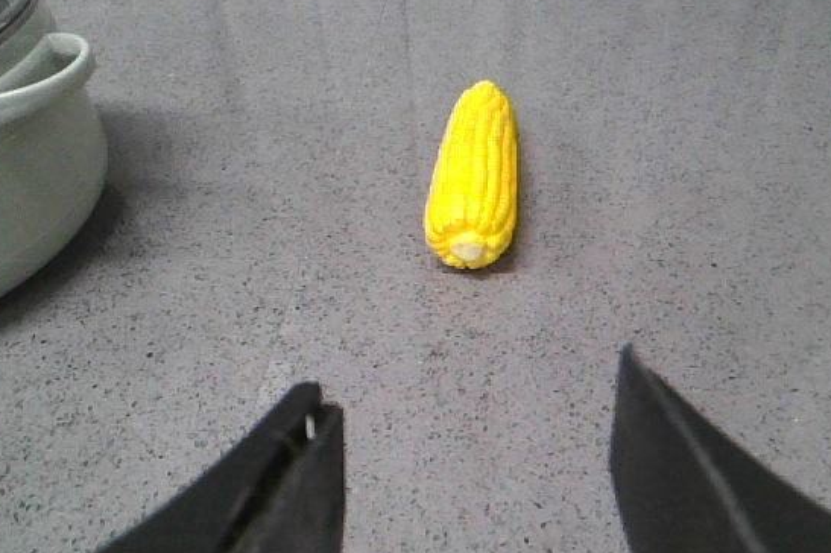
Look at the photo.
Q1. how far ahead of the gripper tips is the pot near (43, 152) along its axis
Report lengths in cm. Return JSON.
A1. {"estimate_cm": 27.3}

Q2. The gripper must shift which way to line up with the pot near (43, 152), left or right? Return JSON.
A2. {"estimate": "left"}

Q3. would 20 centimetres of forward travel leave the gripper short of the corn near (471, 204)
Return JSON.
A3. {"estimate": true}

